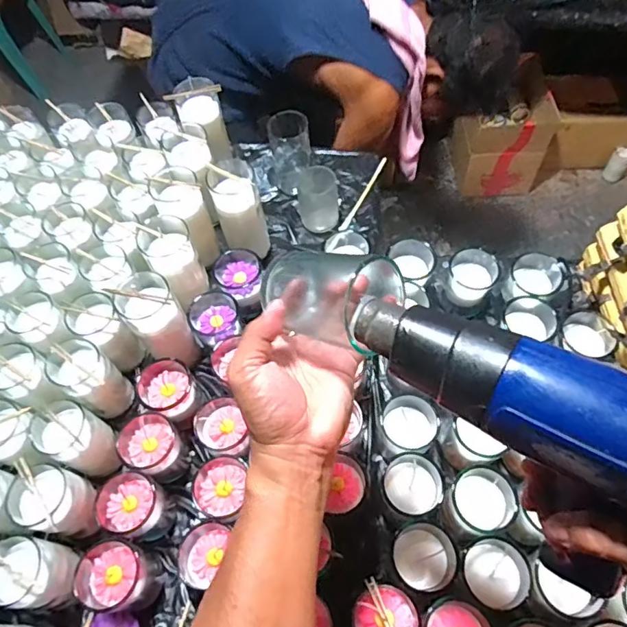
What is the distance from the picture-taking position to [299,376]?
15.34 inches

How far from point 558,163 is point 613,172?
17.8 cm

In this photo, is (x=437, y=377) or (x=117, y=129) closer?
(x=437, y=377)

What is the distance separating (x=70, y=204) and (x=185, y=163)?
194 mm

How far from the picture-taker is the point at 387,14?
93.4cm

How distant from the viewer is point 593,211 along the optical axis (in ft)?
5.489

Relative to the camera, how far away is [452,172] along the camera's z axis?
1820mm

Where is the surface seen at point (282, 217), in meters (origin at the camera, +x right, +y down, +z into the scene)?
(-0.053, -0.166, 0.868)

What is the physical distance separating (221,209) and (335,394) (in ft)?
1.457

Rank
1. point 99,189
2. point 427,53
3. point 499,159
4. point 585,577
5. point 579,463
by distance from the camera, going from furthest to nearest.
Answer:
point 499,159 → point 427,53 → point 99,189 → point 585,577 → point 579,463

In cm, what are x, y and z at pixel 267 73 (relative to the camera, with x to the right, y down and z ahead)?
(-9.6, -49.6, 103.4)

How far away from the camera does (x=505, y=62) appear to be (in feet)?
3.237

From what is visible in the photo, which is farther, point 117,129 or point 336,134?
point 336,134

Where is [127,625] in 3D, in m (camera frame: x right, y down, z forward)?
(-0.213, 0.357, 0.570)

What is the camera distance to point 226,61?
3.439 ft

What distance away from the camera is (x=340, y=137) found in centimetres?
107.0

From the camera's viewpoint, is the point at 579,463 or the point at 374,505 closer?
the point at 579,463

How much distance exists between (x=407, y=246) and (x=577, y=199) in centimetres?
128.9

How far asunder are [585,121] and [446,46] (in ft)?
3.033

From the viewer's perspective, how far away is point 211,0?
3.326 feet

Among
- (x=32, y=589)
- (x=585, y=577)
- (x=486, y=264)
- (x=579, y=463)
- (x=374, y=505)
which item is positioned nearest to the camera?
(x=579, y=463)

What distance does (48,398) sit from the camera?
64.8 centimetres

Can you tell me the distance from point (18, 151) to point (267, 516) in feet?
2.570
